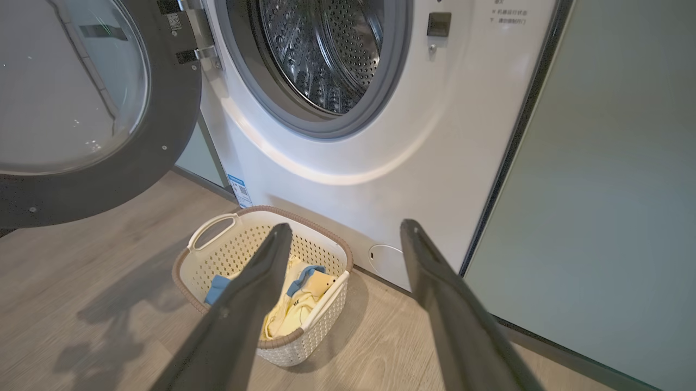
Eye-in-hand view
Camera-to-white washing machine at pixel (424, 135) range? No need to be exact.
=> 329 mm
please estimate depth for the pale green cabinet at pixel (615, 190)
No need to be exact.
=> 246 mm
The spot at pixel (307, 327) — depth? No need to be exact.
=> 355 mm
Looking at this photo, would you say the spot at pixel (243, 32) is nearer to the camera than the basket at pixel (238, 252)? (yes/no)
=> Yes
